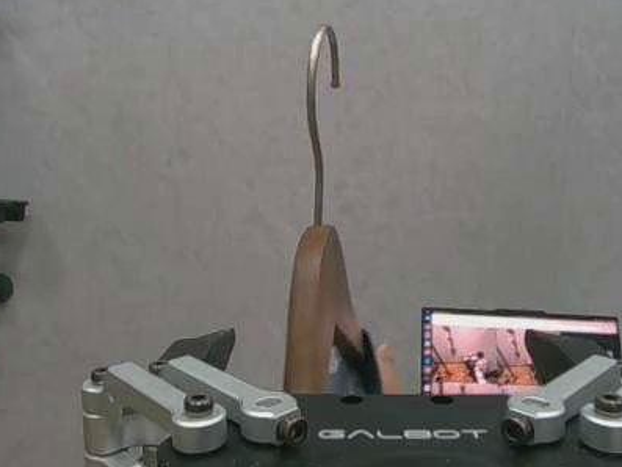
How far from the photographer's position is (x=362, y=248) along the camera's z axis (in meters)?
1.228

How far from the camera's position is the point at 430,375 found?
1.026 metres

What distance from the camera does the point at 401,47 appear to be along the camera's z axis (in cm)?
118.5

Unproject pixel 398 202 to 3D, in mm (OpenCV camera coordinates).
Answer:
(176, -61, 1215)

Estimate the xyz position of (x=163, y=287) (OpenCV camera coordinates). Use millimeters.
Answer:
(-292, 107, 1259)

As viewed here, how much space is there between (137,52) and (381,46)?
0.483m

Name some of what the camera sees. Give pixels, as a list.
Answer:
- wooden hanger (314,307)

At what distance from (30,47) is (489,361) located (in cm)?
105.6

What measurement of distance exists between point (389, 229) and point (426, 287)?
0.139 meters

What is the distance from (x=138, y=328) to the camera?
1.270 metres

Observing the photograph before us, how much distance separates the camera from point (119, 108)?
1.230 meters

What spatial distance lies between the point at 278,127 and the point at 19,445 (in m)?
0.834

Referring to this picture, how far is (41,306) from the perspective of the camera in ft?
4.189

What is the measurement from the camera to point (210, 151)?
1227 mm

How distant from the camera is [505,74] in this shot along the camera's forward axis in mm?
1178
